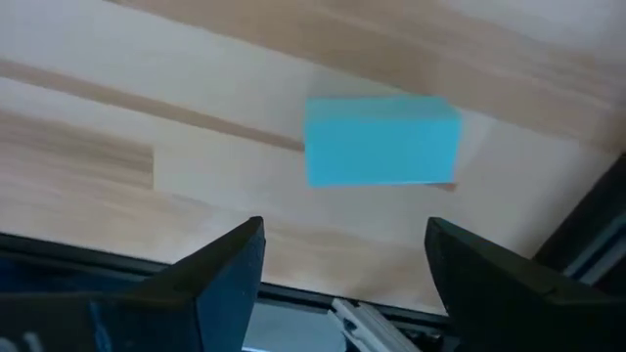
Prompt: Figure out the depth difference between the spot at x=17, y=105 and the closer teal block located at x=381, y=139
Response: 32 mm

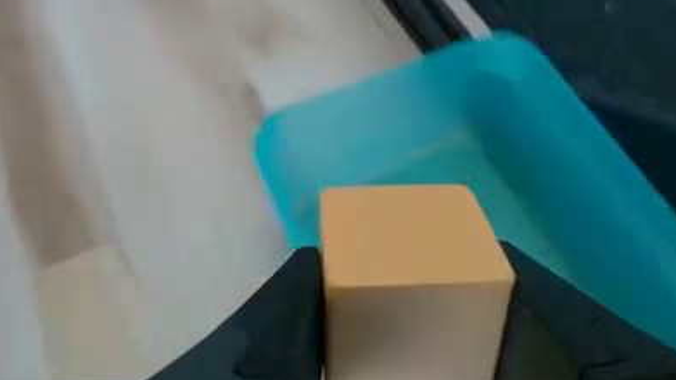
Prompt: Figure out the depth difference between the spot at x=500, y=7 and the closer orange block located at x=407, y=292
Response: 634 mm

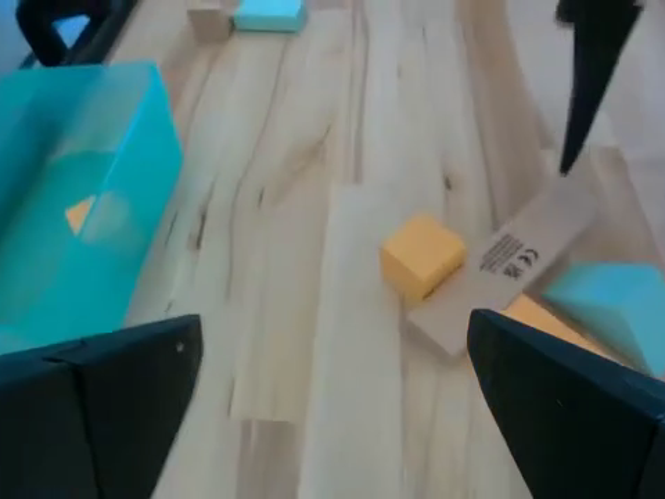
Prompt: Figure out the depth difference between the teal bin located at x=14, y=208 and the closer orange cube located at x=421, y=255
Response: 71 mm

